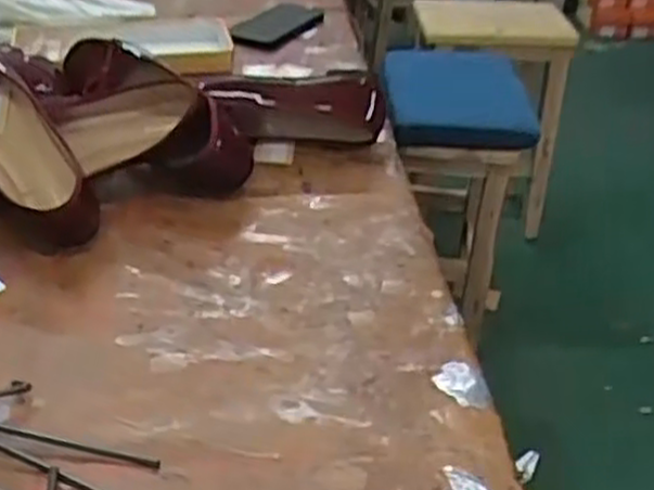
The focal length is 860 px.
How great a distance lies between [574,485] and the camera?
1.581 meters

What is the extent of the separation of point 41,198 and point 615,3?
2.334 m

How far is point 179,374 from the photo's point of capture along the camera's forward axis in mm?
636

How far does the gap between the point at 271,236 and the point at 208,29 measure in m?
0.428

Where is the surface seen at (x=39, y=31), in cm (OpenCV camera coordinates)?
(-36.8, -27.3, 109.1)

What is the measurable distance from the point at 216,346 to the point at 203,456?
0.122 m

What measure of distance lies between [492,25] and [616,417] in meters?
0.774

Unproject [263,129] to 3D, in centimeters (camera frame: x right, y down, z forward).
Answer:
(-7.0, -12.6, 94.1)

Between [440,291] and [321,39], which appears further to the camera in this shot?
[321,39]

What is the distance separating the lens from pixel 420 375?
0.644m

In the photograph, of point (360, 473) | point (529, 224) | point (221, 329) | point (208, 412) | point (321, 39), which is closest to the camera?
point (360, 473)

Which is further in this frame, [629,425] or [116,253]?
[629,425]

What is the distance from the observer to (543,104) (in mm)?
1834

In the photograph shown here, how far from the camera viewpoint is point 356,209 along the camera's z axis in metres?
0.842

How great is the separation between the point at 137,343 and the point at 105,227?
0.154 m

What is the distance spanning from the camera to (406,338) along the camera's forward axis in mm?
685

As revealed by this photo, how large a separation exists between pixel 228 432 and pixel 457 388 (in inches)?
6.80

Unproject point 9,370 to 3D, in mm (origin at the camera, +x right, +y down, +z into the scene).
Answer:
(-241, 95, 633)

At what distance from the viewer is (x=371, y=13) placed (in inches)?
94.98

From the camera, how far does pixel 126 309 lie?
2.276 feet

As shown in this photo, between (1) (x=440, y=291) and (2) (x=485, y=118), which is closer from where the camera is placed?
(1) (x=440, y=291)

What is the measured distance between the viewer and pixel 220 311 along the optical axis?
704 mm

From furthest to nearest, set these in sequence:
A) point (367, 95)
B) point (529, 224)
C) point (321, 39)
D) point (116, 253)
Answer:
point (529, 224)
point (321, 39)
point (367, 95)
point (116, 253)
